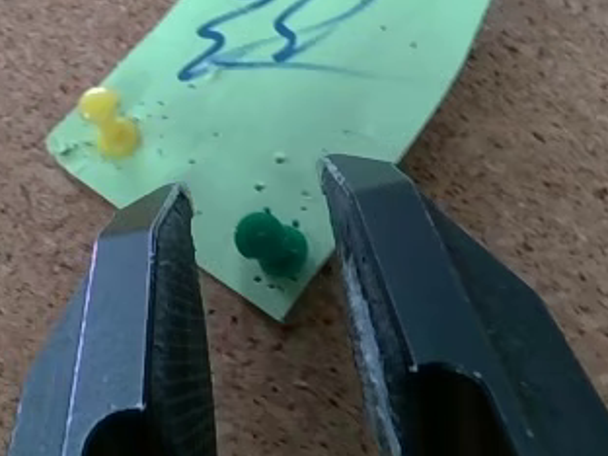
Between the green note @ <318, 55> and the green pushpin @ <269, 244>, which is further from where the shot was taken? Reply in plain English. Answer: The farther one is the green note.
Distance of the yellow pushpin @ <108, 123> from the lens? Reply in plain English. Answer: It's about 5.1 in away.
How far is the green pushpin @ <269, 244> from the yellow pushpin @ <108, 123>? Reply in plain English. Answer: approx 1.4 in
